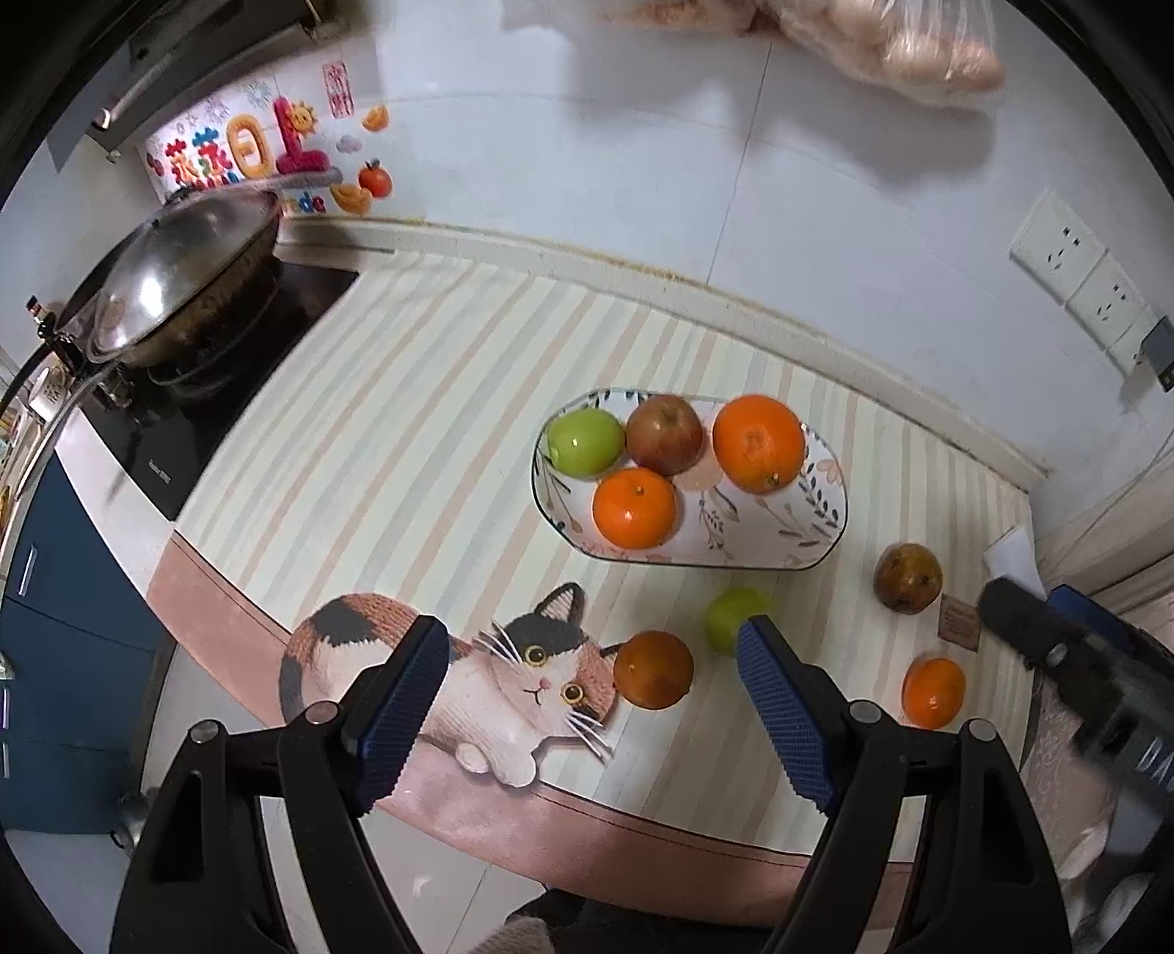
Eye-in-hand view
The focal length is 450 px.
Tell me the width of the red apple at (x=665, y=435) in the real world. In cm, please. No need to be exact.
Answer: 6
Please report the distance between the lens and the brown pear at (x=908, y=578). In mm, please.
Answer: 302
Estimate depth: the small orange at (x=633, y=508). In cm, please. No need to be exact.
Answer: 32
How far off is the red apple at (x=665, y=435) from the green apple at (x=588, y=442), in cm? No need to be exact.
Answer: 6
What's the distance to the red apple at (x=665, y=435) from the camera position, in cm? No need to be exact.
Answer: 33
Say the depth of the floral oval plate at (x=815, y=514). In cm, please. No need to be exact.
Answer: 37
